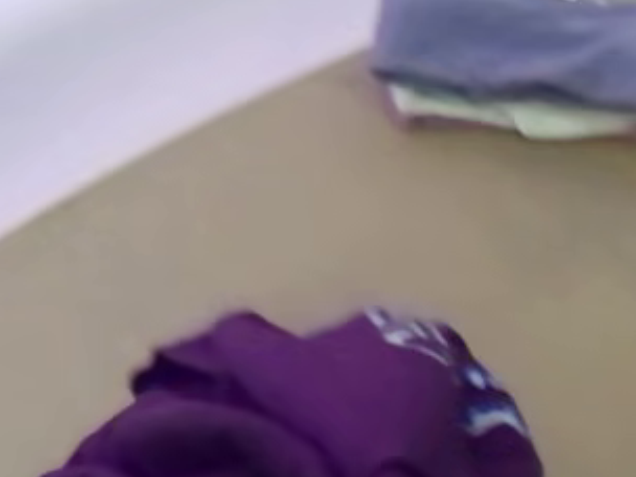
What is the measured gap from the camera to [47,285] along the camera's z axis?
54.4 centimetres

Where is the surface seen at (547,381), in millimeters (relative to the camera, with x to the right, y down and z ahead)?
(164, 100, 490)

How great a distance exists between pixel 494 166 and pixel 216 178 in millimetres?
244

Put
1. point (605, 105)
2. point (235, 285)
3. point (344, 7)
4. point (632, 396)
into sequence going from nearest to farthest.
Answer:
point (632, 396)
point (235, 285)
point (605, 105)
point (344, 7)

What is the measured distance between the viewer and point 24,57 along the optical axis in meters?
0.588

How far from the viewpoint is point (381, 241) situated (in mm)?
572

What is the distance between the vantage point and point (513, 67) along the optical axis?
2.021 feet

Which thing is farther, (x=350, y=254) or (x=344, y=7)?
(x=344, y=7)

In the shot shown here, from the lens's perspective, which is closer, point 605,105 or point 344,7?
point 605,105

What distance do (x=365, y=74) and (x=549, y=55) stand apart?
0.185m

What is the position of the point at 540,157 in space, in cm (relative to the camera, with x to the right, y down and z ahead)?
(20.3, -7.8, 64.4)

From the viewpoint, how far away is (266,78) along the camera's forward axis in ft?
2.695

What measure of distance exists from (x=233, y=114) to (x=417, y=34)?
0.183m

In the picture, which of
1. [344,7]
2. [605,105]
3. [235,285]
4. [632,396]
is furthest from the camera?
[344,7]

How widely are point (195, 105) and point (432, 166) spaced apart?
0.284 metres

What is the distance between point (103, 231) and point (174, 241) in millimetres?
63

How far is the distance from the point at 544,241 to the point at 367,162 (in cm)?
16.8

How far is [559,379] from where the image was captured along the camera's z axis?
1.614ft

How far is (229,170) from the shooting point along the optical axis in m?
0.624

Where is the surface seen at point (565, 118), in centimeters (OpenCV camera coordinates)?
(22.6, -11.7, 63.9)

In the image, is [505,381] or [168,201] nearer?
[505,381]

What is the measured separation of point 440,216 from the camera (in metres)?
0.592

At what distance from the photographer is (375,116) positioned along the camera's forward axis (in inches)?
26.50
